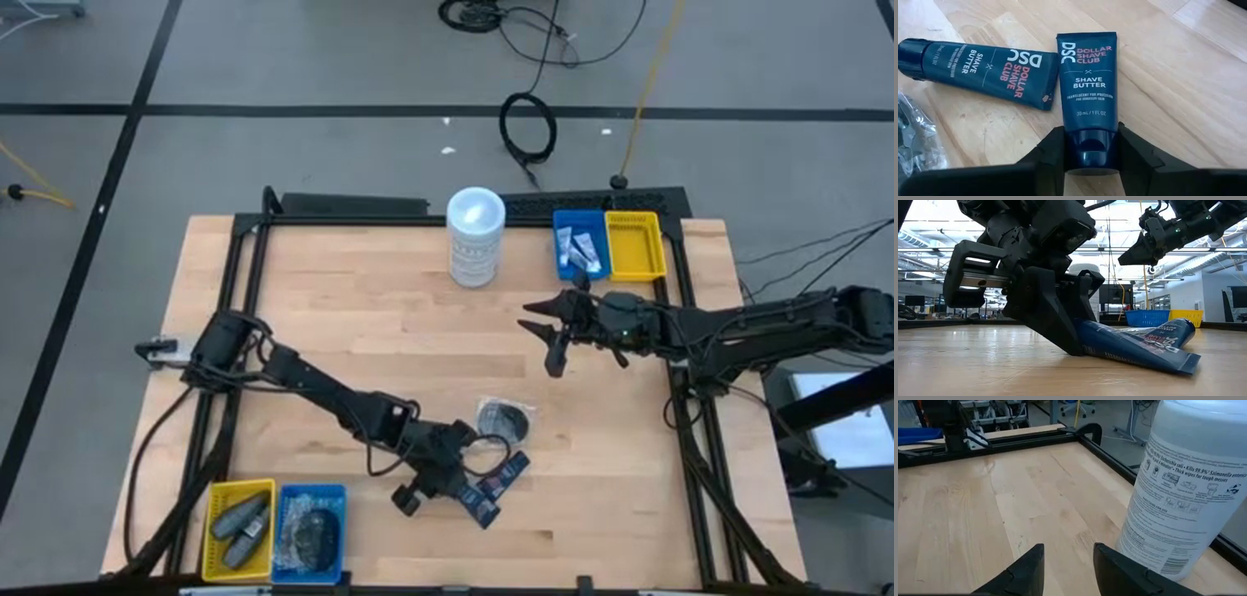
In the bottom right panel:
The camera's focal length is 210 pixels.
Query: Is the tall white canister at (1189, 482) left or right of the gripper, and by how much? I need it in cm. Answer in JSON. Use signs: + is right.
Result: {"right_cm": 11.6}
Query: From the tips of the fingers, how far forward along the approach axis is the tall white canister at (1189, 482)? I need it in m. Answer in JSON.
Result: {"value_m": 0.089}
